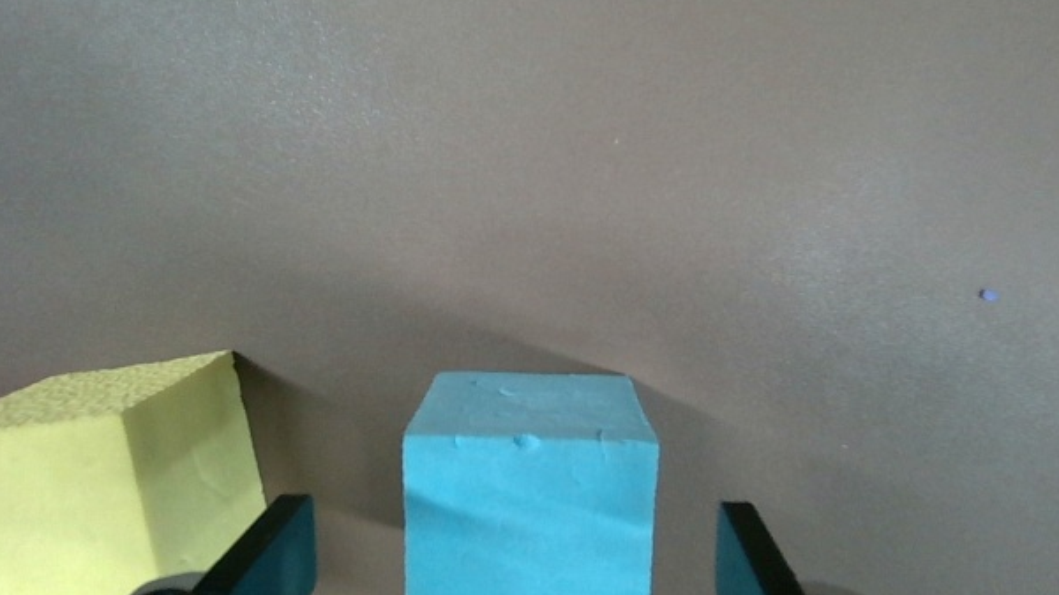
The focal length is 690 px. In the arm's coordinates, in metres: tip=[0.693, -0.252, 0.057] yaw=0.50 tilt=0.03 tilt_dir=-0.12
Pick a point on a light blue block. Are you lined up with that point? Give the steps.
Light blue block: pixel (528, 468)
Spot straight below the gripper: (517, 532)
Error right in the picture ≈ 0.003 m
Error up in the picture ≈ 0.016 m
Picture right, in the arm's axes = (cos(yaw), sin(yaw)) = (cos(0.50), sin(0.50)) = (0.878, 0.479)
Picture up, in the arm's axes = (-sin(yaw), cos(yaw)) = (-0.479, 0.878)
Move = error right × picture right + error up × picture up = 0.003 × (0.878, 0.479) + 0.016 × (-0.479, 0.878) = (-0.005, 0.015) m
Target = tip + move = (0.693, -0.252) + (-0.005, 0.015) = (0.688, -0.237) m
Distance to move = √((-0.005)² + 0.015²) = 0.016 m
Lined up (within 0.02 m)? 0.016 < 0.02, so yes
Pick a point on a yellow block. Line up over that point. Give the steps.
Yellow block: pixel (124, 477)
Spot straight below the gripper: (517, 532)
Error right in the picture ≈ -0.094 m
Error up in the picture ≈ 0.016 m
Picture right, in the arm's axes = (cos(yaw), sin(yaw)) = (cos(0.50), sin(0.50)) = (0.878, 0.479)
Picture up, in the arm's axes = (-sin(yaw), cos(yaw)) = (-0.479, 0.878)
Move = error right × picture right + error up × picture up = -0.094 × (0.878, 0.479) + 0.016 × (-0.479, 0.878) = (-0.090, -0.031) m
Target = tip + move = (0.693, -0.252) + (-0.090, -0.031) = (0.603, -0.283) m
Distance to move = √((-0.090)² + (-0.031)²) = 0.095 m
Lined up to begin with (within 0.02 m)? 0.095 ≥ 0.02, so no
